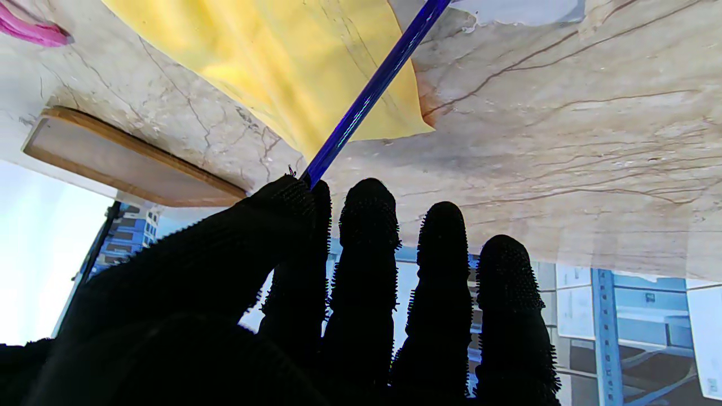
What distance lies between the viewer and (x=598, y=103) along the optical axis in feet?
0.44

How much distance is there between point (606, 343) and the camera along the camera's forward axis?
339 millimetres

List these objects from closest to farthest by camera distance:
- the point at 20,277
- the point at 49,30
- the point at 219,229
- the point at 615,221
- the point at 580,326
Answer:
the point at 219,229, the point at 49,30, the point at 615,221, the point at 580,326, the point at 20,277

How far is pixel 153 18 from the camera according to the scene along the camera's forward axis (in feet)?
0.42

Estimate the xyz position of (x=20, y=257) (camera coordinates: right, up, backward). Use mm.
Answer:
(-1027, -134, -932)

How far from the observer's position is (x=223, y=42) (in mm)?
146

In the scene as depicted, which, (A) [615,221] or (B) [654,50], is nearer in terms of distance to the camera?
(B) [654,50]

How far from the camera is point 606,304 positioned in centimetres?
35.6

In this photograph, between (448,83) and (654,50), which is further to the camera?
(448,83)

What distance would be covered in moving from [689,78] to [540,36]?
0.06 m

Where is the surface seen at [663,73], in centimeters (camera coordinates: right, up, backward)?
(11.5, 5.2, -11.2)

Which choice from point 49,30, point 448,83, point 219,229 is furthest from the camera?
point 49,30

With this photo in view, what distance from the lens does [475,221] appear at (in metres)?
0.32

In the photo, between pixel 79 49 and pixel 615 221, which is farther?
pixel 615 221

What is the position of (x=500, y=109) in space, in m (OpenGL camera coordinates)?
(0.073, 0.052, -0.152)

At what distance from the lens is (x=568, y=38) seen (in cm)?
10.9

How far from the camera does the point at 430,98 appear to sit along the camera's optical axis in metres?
0.16

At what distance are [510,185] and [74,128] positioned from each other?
41.0cm

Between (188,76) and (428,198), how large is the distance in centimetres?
20.8

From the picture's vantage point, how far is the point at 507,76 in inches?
5.16

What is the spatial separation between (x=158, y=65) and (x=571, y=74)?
0.705ft

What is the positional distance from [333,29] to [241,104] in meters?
0.10

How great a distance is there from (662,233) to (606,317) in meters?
0.16
